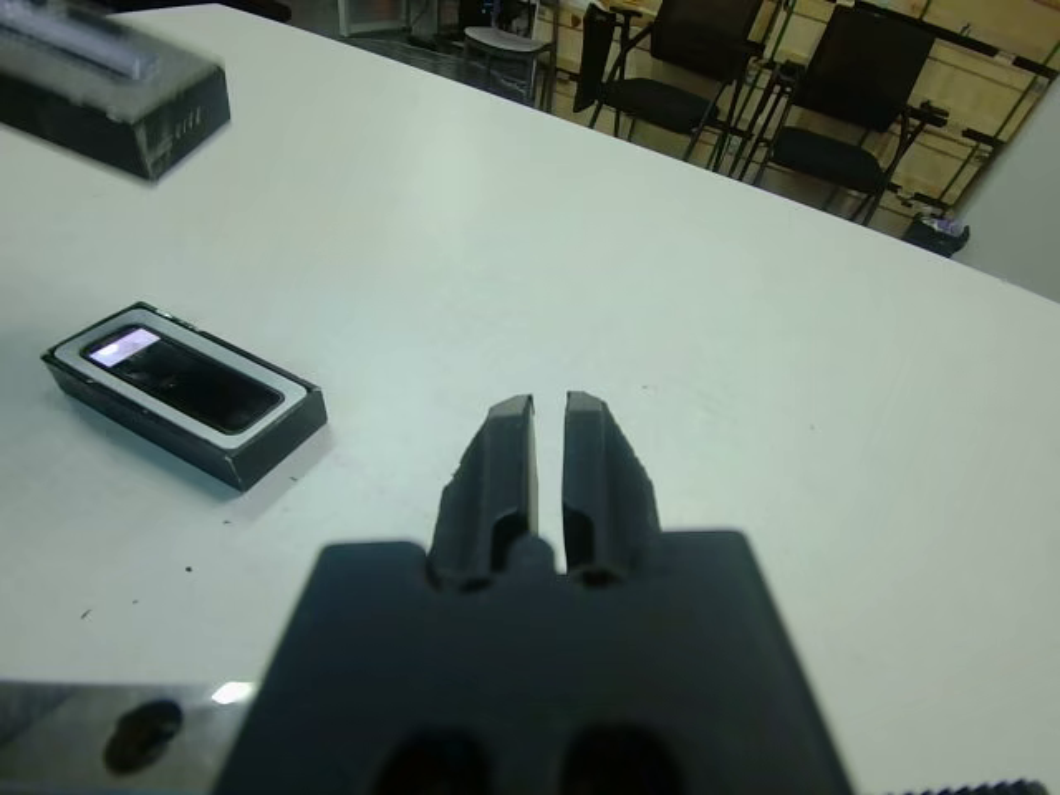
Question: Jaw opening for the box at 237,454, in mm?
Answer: 52 millimetres

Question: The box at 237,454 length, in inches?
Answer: 4 inches

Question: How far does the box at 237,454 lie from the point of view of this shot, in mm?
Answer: 187 millimetres

